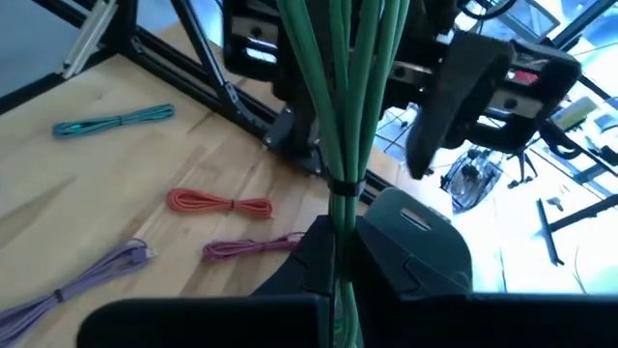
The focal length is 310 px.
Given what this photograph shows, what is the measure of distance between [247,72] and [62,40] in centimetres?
52.5

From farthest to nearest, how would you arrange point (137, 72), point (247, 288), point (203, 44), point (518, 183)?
point (518, 183) > point (137, 72) > point (203, 44) > point (247, 288)

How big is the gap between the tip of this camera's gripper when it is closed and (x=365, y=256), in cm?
3.1

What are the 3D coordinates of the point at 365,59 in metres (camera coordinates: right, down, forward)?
(0.014, -0.031, 0.084)

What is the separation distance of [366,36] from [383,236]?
0.054 m

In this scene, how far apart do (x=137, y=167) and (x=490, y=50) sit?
1.519 ft

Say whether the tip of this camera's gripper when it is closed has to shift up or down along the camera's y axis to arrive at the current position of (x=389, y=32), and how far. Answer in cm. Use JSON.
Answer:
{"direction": "up", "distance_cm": 5.6}

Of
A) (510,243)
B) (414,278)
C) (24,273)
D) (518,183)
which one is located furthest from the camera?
(518,183)

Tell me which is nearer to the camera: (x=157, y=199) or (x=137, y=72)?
(x=157, y=199)

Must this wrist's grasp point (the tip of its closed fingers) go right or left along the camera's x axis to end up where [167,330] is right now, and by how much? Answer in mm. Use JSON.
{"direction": "left", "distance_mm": 27}

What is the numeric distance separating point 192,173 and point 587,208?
3.336m

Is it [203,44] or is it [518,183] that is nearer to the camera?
[203,44]

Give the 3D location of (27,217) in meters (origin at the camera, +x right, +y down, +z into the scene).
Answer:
(-0.332, 0.048, 0.359)

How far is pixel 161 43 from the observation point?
0.596 m

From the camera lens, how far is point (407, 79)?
0.566 ft

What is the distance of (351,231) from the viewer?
94 mm

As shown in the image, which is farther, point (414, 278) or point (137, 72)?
point (137, 72)

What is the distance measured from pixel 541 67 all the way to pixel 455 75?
2.22 inches

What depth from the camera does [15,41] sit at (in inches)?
18.76

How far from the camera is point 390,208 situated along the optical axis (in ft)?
1.761

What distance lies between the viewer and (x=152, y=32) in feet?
2.002

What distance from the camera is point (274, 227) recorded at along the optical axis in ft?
1.668

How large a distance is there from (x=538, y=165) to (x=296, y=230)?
4.108 meters

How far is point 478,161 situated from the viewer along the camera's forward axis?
214.5cm

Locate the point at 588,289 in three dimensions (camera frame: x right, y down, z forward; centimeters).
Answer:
(226.8, 94.6, 257.9)

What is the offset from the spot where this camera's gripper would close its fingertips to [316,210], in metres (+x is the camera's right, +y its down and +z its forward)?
(-0.008, 0.045, 0.460)

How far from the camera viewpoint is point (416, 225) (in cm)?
55.0
